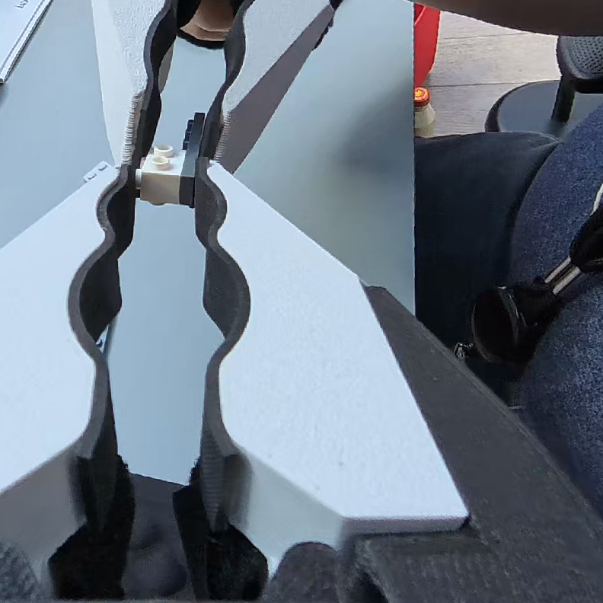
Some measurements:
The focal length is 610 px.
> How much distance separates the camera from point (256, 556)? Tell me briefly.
From the viewpoint of this photo, point (256, 556) is 21.0 centimeters away.
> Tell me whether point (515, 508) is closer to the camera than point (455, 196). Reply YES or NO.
YES
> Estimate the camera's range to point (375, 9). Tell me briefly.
Looking through the camera, point (375, 9) is about 37.7 centimeters away.
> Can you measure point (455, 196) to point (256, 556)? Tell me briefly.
The Euclidean distance from point (455, 196) to point (256, 556) measures 27.9 centimeters.
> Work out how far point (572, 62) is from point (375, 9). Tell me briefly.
In the real scene, point (572, 62) and point (375, 9) are separated by 14.0 centimeters, point to point.
